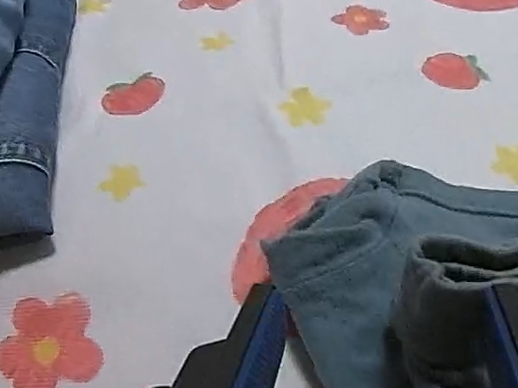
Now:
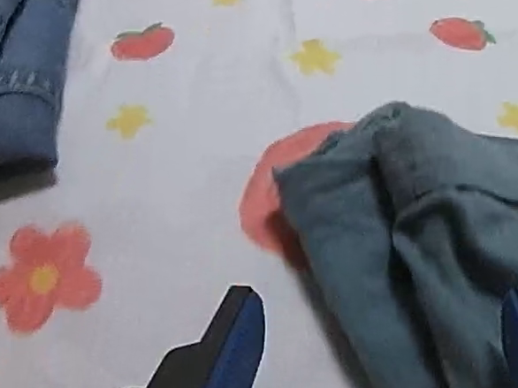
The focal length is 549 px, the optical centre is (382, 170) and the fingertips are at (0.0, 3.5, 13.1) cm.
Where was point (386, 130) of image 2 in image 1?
[373, 196]
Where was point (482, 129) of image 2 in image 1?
[474, 181]
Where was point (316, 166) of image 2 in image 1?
[302, 240]
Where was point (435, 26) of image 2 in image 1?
[427, 63]
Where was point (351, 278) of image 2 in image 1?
[339, 354]
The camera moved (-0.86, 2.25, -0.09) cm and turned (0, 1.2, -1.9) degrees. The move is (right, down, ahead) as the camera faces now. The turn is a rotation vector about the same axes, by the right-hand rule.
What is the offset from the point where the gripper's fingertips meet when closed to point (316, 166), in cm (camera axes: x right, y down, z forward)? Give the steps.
In image 1: (302, 240)
Lens distortion: small
Corrected for the turn = (302, 240) rotated by (0, -1.2, 1.9) degrees = (288, 237)
Parallax in y = 237 − 166 = 71 px
Pixels from centre = 237 − 170 = 67 px
Depth = (focal length × move down − pixels from centre × move ahead) / parallax = (549 × 2.25 − 67 × (-0.09)) / 71 = (1235.25 − (-6.03)) / 71 = 1241.28 / 71 = 17.5 cm
Right of the camera = (x − centre x) × depth / focal length = (316 − 382) × 17.5 / 549 = -2.1 cm
Down from the camera = (y − centre y) × depth / focal length = (166 − 170) × 17.5 / 549 = -0.1 cm
Offset = (right, down, depth) − fingertips = (-2.1, -0.1, 17.5) − (0.0, 3.5, 13.1) = (-2.1, -3.6, 4.4) cm
Is that point where the fingertips would close? no
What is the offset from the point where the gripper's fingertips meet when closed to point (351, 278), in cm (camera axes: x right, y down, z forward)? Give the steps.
In image 1: (339, 354)
Lens distortion: small
Corrected for the turn = (339, 354) rotated by (0, -1.2, 1.9) degrees = (321, 353)
Parallax in y = 353 − 278 = 75 px
Pixels from centre = 353 − 170 = 183 px
Depth = (focal length × move down − pixels from centre × move ahead) / parallax = (549 × 2.25 − 183 × (-0.09)) / 75 = (1235.25 − (-16.47)) / 75 = 1251.72 / 75 = 16.7 cm
Right of the camera = (x − centre x) × depth / focal length = (351 − 382) × 16.7 / 549 = -0.9 cm
Down from the camera = (y − centre y) × depth / focal length = (278 − 170) × 16.7 / 549 = 3.3 cm
Offset = (right, down, depth) − fingertips = (-0.9, 3.3, 16.7) − (0.0, 3.5, 13.1) = (-0.9, -0.2, 3.6) cm
Is that point where the fingertips would close? no
